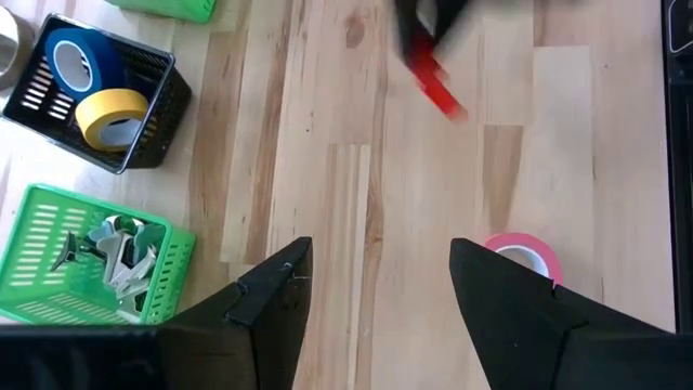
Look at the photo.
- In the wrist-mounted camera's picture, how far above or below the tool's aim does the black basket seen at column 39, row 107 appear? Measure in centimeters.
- 2.2cm up
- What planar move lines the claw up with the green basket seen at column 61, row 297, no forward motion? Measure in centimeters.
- 28.5cm left, 14.6cm down
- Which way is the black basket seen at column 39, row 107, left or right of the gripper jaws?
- left
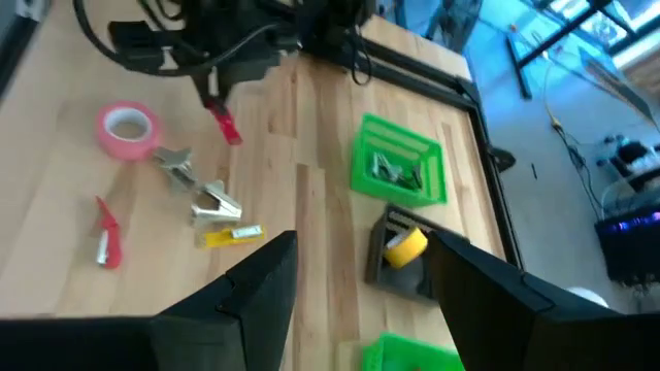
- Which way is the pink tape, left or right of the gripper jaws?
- left
